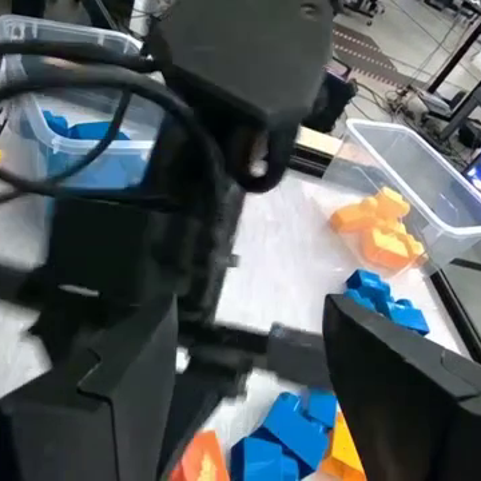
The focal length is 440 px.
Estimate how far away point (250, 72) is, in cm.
15.4
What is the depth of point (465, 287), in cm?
243.9
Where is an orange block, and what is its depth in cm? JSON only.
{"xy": [202, 461], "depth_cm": 36.1}
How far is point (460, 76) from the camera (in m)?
4.227
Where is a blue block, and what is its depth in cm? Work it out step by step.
Position in the image: (287, 428)
Edges: (270, 412), (323, 457)
Span in pixels = sqrt((323 - 270)**2 + (457 - 412)**2) = 70 px
Physical span ~ 6.3 cm
Distance = focal length * physical span / span in pixels = 440 * 6.3 / 70 = 39.6 cm
